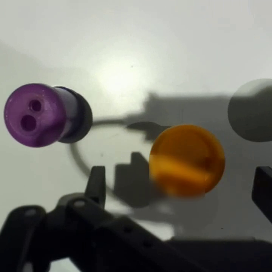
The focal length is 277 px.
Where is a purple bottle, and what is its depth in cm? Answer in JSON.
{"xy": [36, 115], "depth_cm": 19.1}
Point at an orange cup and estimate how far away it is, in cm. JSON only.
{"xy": [187, 150], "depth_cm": 18.9}
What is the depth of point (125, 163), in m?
0.251
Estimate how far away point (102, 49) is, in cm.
23.9
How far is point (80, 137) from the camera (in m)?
0.252
